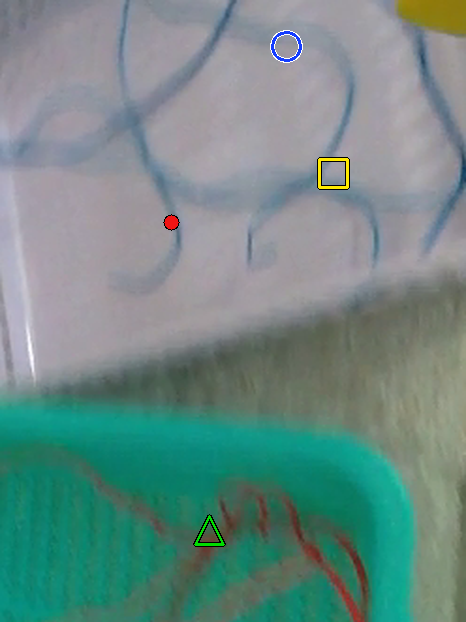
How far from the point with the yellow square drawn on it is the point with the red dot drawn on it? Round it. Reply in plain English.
Best guess: 9 cm.

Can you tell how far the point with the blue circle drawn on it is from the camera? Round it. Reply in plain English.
The camera is 41 cm from the point with the blue circle drawn on it.

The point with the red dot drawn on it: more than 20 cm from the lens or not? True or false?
True

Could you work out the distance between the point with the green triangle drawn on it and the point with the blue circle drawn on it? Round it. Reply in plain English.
The distance is about 26 cm.

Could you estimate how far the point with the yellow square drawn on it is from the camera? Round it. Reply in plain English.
I'd estimate 39 cm.

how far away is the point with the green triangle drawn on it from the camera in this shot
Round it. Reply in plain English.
The depth is 39 cm.

